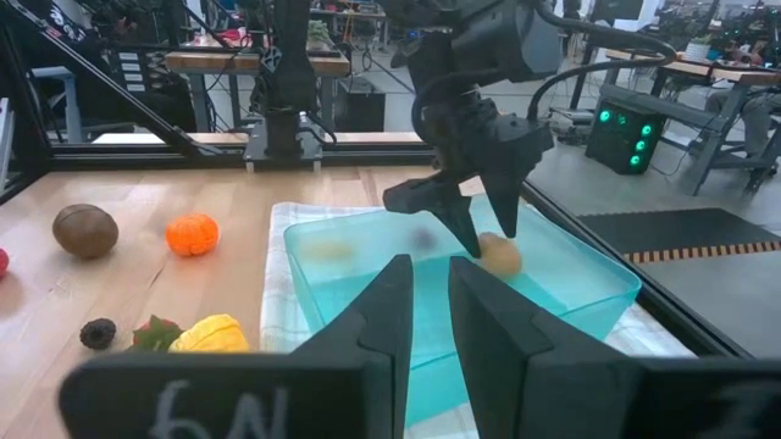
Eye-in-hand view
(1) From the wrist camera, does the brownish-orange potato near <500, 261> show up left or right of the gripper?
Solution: Confirmed: right.
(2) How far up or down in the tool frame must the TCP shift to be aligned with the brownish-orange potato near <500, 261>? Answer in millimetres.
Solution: Go 129 millimetres down.
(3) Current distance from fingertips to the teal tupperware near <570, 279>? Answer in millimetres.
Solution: I estimate 329 millimetres.
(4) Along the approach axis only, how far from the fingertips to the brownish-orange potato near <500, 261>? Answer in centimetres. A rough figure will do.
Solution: Looks like 26 centimetres.
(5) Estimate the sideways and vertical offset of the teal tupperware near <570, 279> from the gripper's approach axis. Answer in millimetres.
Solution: Move 168 millimetres right and 140 millimetres down.
